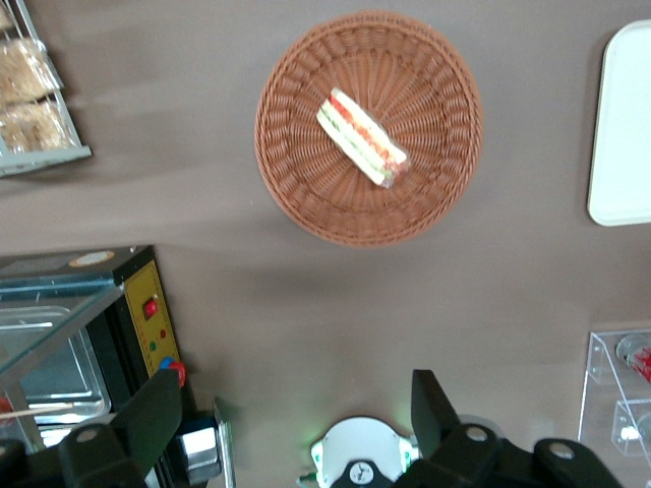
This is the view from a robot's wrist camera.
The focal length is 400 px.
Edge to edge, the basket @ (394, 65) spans 29 centimeters.
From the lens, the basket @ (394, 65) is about 52 centimeters away.
